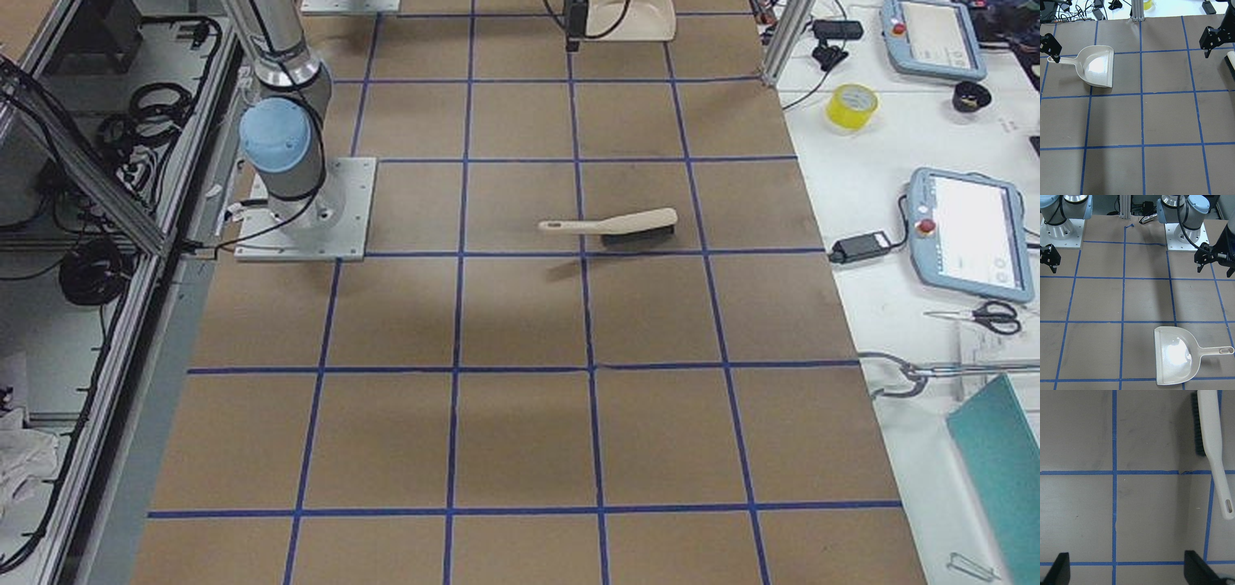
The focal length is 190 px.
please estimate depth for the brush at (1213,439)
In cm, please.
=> Approximately 38.9 cm.
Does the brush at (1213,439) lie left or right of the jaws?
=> Right for the brush at (1213,439).
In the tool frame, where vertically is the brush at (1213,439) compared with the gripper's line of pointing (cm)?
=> Roughly 13.7 cm up.
